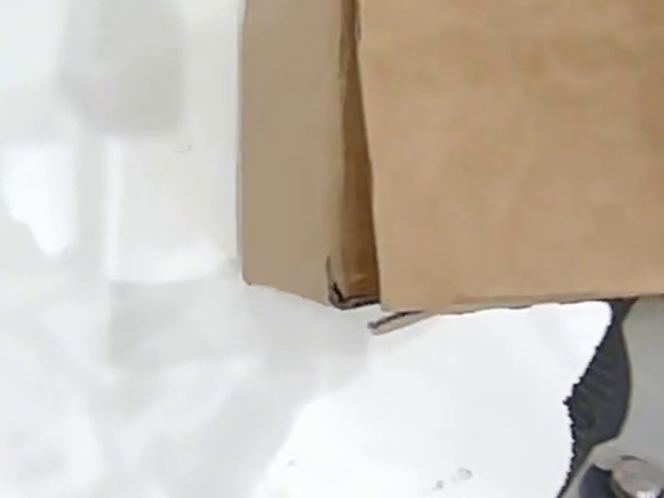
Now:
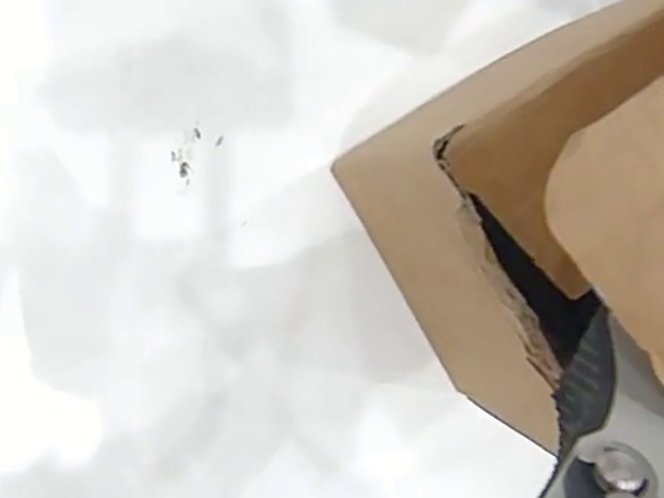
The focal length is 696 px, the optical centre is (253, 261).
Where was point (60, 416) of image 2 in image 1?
out of view
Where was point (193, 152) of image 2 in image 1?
out of view
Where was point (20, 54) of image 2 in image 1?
out of view
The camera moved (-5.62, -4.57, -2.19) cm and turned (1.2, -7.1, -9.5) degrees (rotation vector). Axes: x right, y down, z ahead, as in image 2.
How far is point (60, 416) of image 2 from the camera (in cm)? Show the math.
Same point in image 1: out of view, so can't triangulate
Estimated depth ~ 19.6 cm
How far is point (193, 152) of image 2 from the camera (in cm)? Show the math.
Same point in image 1: out of view, so can't triangulate
Estimated depth ~ 19.5 cm
